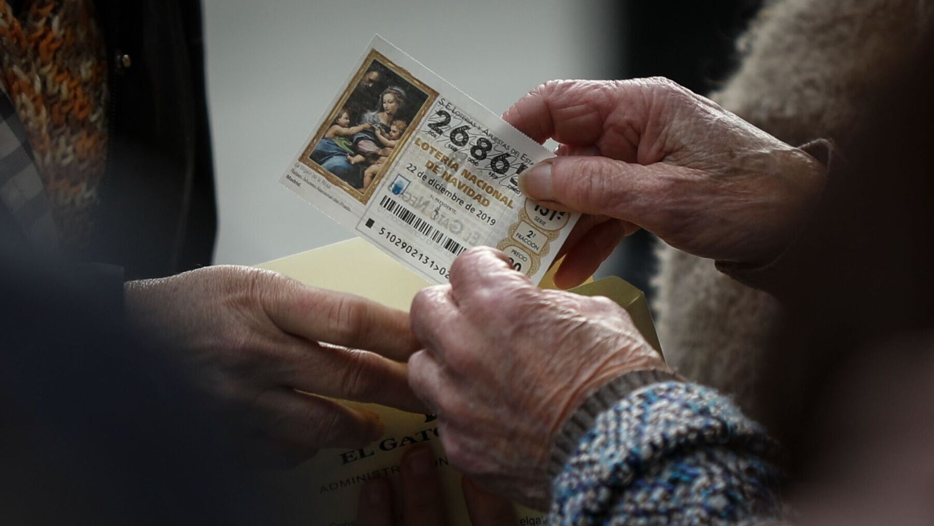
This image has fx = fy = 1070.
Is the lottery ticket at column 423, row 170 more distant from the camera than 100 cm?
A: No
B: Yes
A
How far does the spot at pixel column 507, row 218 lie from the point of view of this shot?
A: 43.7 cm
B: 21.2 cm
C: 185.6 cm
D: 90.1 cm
A
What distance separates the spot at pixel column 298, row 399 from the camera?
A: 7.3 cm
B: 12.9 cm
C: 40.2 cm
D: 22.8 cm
C
